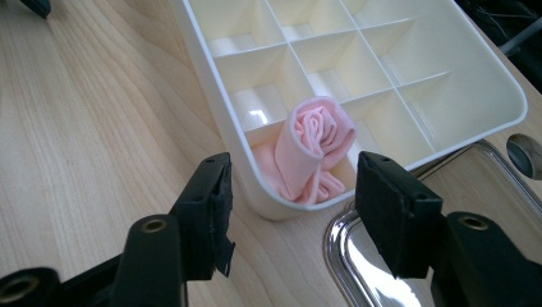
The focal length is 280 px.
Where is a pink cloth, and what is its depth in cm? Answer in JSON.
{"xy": [298, 156], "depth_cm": 15.7}
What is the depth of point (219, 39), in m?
0.25
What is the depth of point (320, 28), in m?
0.26
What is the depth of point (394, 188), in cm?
7.7
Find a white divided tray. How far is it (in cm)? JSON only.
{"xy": [394, 55], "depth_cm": 26.8}
